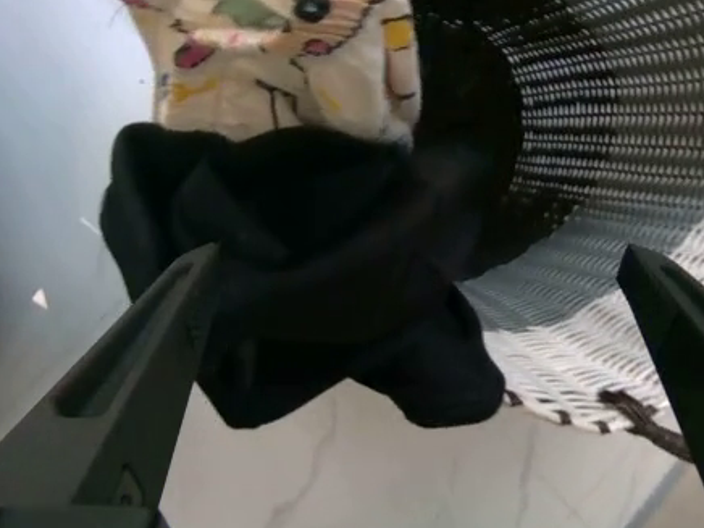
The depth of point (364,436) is 0.782 m.
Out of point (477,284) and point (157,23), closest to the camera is point (157,23).
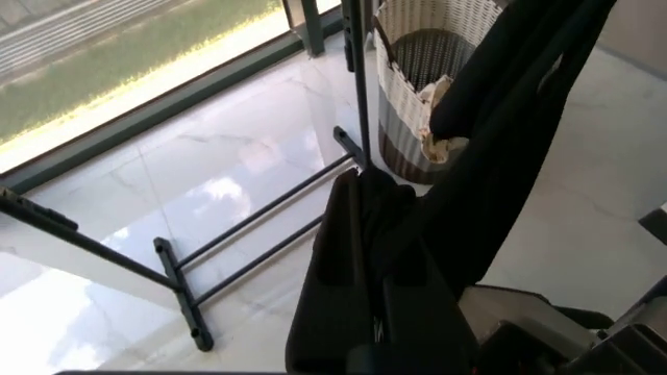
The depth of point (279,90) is 1.444 m.
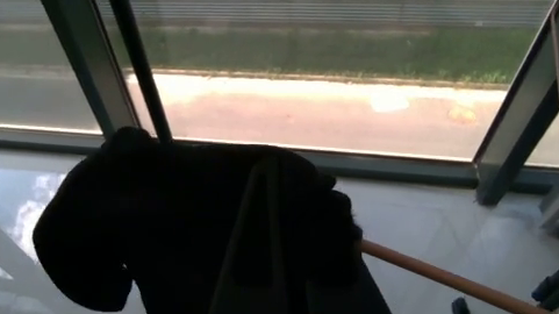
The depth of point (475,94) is 1.395 m.
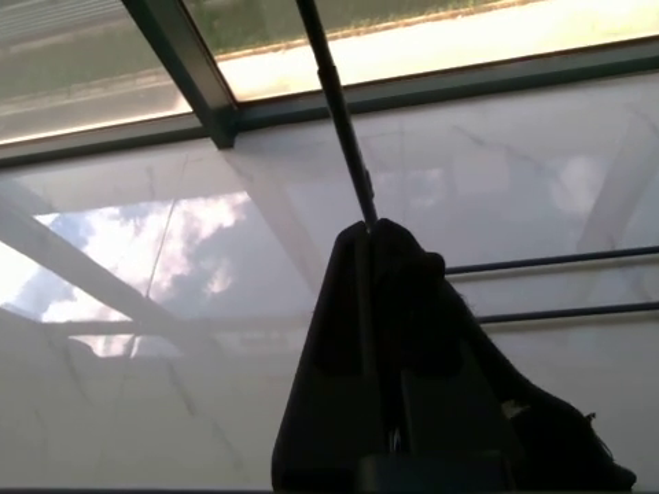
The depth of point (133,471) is 1.108 m.
